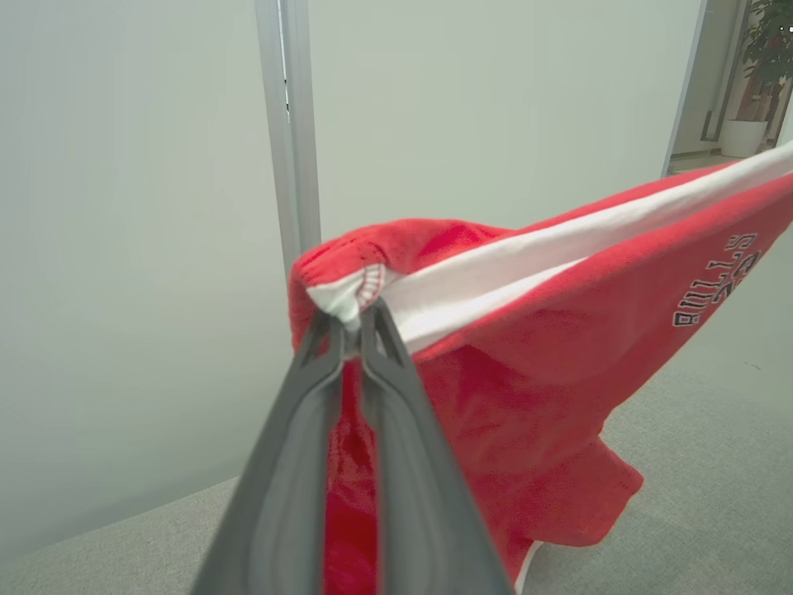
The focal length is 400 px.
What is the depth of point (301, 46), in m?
0.458
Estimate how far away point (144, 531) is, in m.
0.394
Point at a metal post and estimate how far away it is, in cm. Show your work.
Pixel: (290, 124)
Opposite edges: (270, 140), (315, 137)
Size in pixels = √((315 - 270)² + (140 - 137)²) = 45 px
Actual size ≈ 5.5 cm
Distance from the camera = focal length × actual size / size in pixels = 400 × 5.5 / 45 = 48.9 cm
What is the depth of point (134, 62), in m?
0.403
